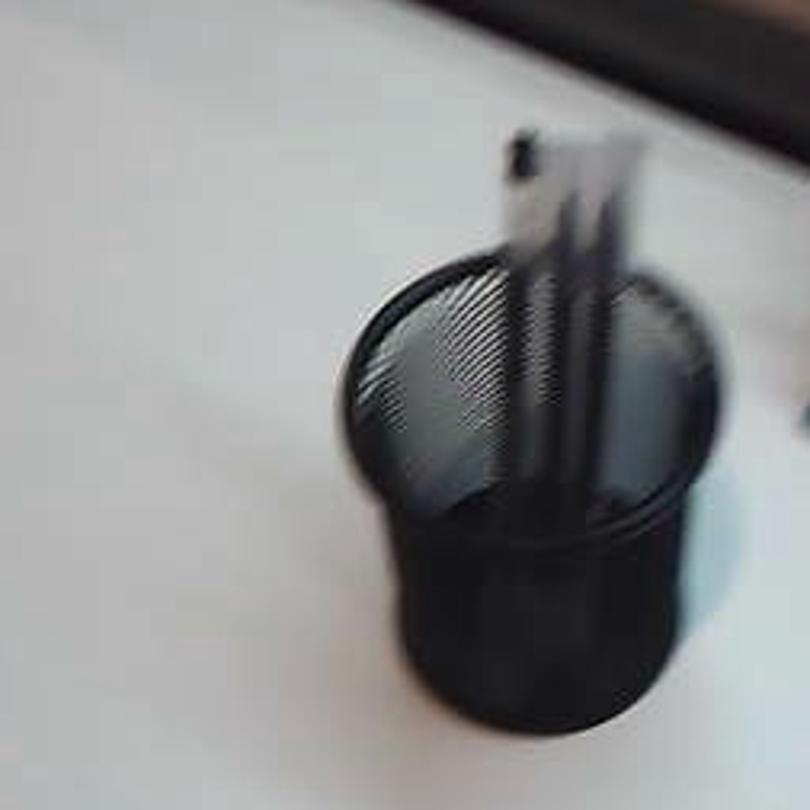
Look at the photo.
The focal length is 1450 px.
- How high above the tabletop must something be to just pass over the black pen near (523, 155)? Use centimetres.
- It reaches 12 cm.
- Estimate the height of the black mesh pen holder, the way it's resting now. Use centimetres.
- It stands 10 cm high.
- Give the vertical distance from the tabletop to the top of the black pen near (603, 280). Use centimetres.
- Its top is 12 cm up.
